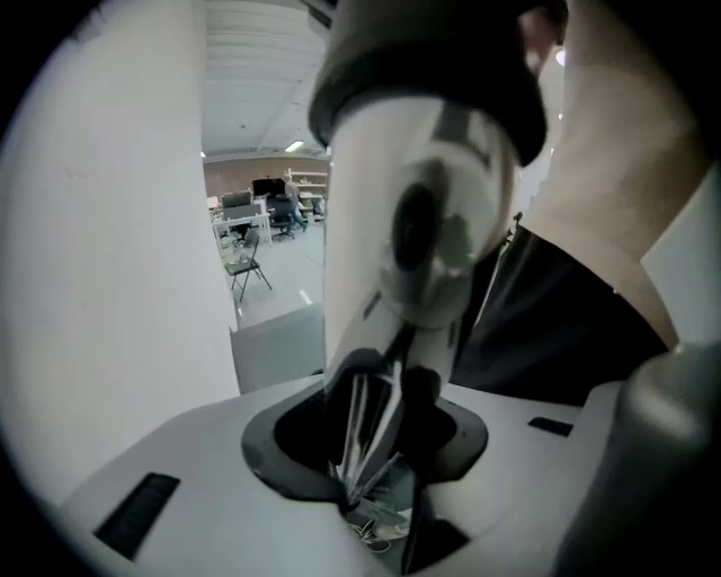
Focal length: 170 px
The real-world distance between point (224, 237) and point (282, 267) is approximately 198 cm.
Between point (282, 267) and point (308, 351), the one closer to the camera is point (308, 351).
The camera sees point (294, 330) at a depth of 131 cm.
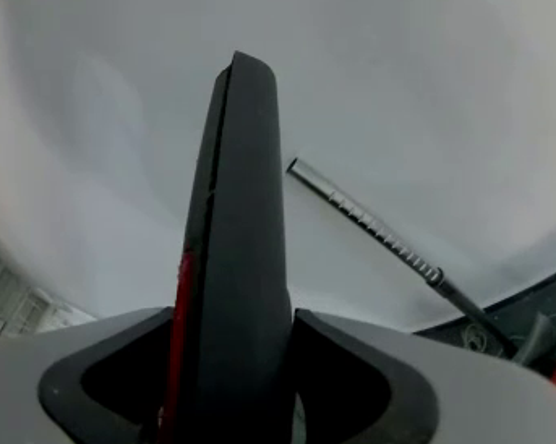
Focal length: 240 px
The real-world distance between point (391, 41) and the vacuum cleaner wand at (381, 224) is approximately 31 cm.
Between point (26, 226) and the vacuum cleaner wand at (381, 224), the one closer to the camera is the vacuum cleaner wand at (381, 224).
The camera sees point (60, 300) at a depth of 186 cm.
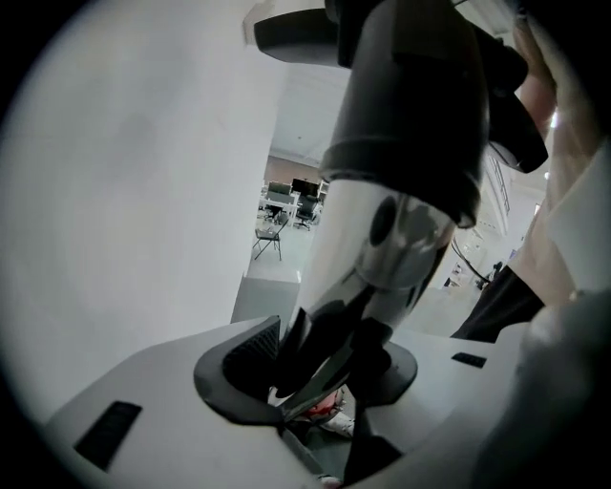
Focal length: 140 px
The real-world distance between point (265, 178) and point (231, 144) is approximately 581 cm.
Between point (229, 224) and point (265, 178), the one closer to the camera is point (229, 224).
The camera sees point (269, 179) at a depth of 547 cm.
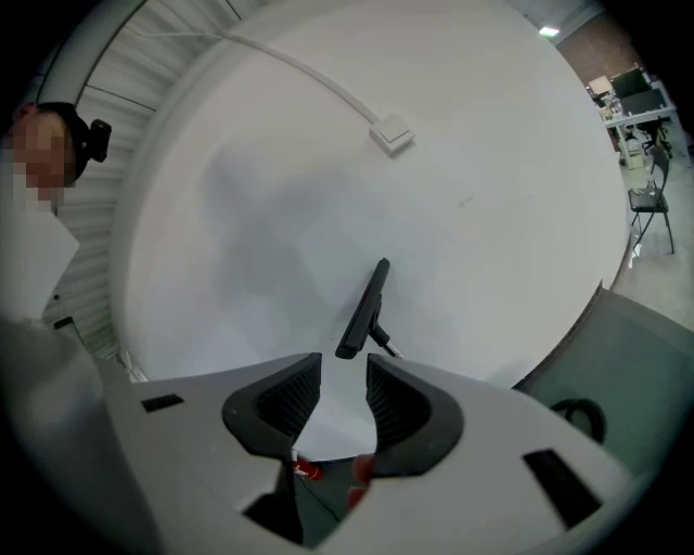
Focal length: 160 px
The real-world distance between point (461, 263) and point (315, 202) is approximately 46 cm.
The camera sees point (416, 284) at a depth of 46 cm.
